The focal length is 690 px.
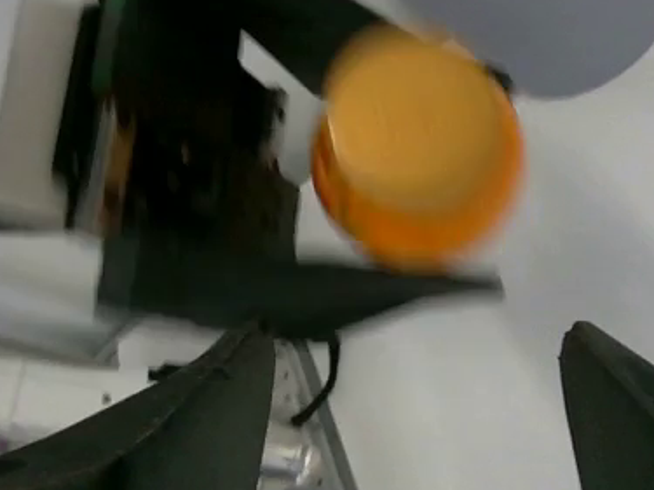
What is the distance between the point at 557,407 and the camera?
49.2 cm

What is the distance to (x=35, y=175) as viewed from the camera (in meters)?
0.174

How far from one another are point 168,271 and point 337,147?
5.3 centimetres

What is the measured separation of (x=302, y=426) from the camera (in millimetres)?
653

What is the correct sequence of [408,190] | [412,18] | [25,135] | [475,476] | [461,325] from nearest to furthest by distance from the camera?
[408,190], [25,135], [475,476], [461,325], [412,18]

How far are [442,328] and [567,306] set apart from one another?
12.0 centimetres

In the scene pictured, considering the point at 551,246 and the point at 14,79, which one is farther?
the point at 551,246

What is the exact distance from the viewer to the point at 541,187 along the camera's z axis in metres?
0.572

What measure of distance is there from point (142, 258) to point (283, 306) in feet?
0.138

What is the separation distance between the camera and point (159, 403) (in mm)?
102

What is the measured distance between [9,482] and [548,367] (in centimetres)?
48.3

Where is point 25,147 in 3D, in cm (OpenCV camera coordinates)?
(-6.9, -2.3, 17.1)

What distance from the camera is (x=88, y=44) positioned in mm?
185

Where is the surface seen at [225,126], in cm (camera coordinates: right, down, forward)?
(-3.0, -3.6, 21.4)

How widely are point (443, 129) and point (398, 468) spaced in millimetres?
478

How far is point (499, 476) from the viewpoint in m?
0.506

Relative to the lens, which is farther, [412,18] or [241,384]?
[412,18]

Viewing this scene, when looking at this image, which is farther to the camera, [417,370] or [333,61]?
[417,370]

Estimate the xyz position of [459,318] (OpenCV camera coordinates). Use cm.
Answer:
(11.5, 6.3, 58.5)

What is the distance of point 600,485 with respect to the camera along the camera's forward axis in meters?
0.111

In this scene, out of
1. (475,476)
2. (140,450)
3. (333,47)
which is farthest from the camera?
(475,476)

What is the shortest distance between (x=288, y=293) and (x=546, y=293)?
0.387 m

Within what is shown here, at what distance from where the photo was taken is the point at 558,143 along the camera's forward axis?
1.889 feet
